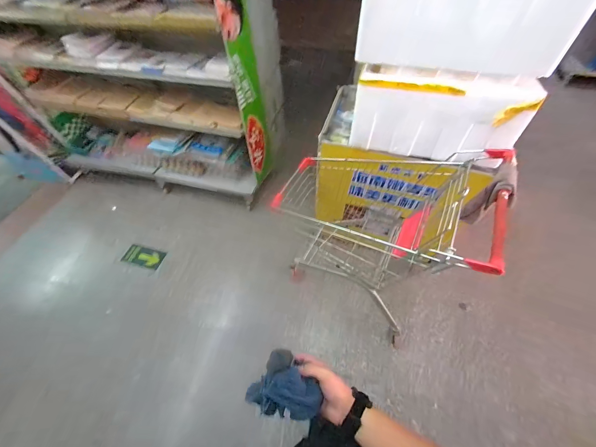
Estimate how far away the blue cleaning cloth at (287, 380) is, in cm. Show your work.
Endpoints: (262, 375), (319, 413)
Real span ≈ 11.9 cm
Span in pixels = √((319 - 262)² + (413 - 375)²) = 69 px
Focal length ≈ 260 px
Depth = focal length × real span / span in pixels = 260 × 11.9 / 69 = 44.8 cm
